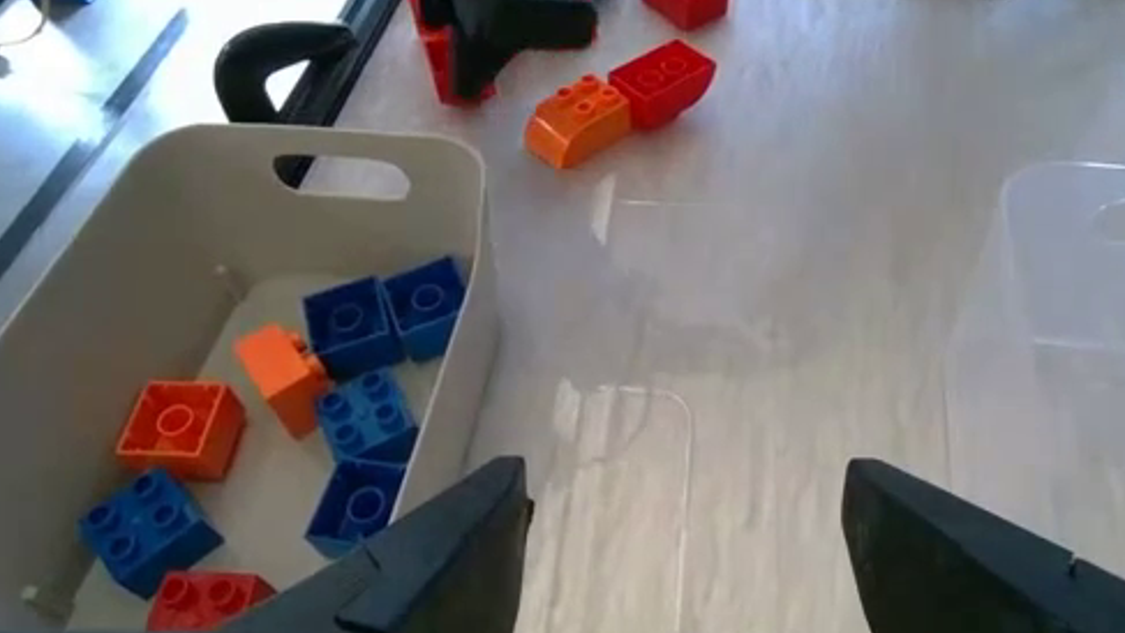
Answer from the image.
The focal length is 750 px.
If the camera focused exactly on the small blue brick seen at (146, 532), would the orange block seen at (583, 116) be blurred because it lies behind the focus or in front of the focus?
behind the focus
Is there more horizontal room between the white bin seen at (199, 255) and the left edge of the photo than between it and the right edge?
no
Relative to the small blue brick seen at (146, 532), is the camera's pointing error a rightward one?
yes
If the arm swaps the places of the small blue brick seen at (146, 532) and the orange block seen at (583, 116), which way does the orange block seen at (583, 116) travel in the image, left or right?
left
